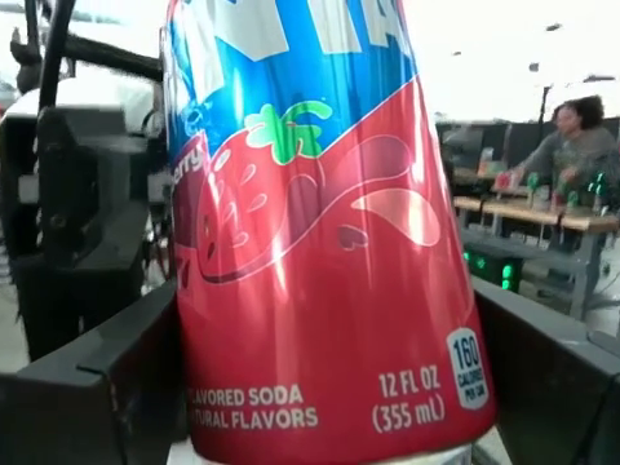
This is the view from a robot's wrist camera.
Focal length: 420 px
Operator: Could you figure out which of the spot at pixel (75, 216) and the spot at pixel (535, 379) is farther away?
(A) the spot at pixel (75, 216)
(B) the spot at pixel (535, 379)
Robot: A
Operator: What's the camera depth reading for the spot at pixel (596, 184)?
(A) 1750 mm
(B) 5461 mm
(C) 3091 mm
(D) 9647 mm
Robot: C
Operator: Need the farther of the spot at pixel (200, 107) and the spot at pixel (61, 233) from the camera.
(A) the spot at pixel (61, 233)
(B) the spot at pixel (200, 107)
Robot: A
Operator: What's the as-the-crow-flies distance from the spot at pixel (200, 107) to the spot at pixel (61, 233)?
(A) 48 mm
(B) 205 mm
(C) 23 mm
(D) 99 mm
Robot: D
